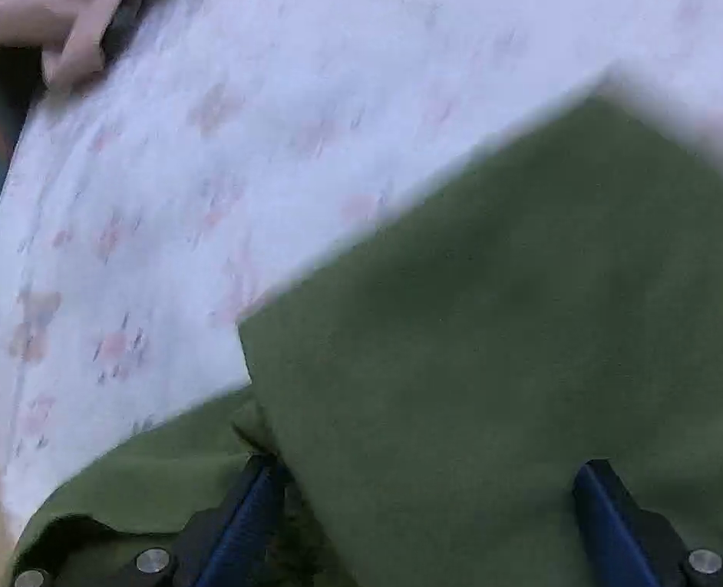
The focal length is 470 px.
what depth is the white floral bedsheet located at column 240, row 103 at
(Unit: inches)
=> 14.9
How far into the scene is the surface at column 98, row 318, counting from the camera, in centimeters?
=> 31.6
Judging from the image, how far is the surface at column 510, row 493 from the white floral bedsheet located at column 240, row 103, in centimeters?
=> 37.6
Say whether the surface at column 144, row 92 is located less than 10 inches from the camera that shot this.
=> No
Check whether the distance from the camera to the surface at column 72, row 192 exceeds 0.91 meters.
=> No
